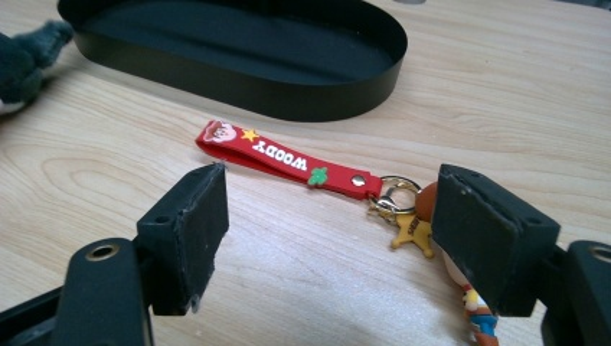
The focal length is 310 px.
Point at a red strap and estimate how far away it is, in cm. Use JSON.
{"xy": [232, 143], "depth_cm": 17.8}
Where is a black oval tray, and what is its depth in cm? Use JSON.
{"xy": [293, 59], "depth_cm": 26.5}
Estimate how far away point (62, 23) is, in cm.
22.6
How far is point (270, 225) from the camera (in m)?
0.159
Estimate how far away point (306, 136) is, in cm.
20.5
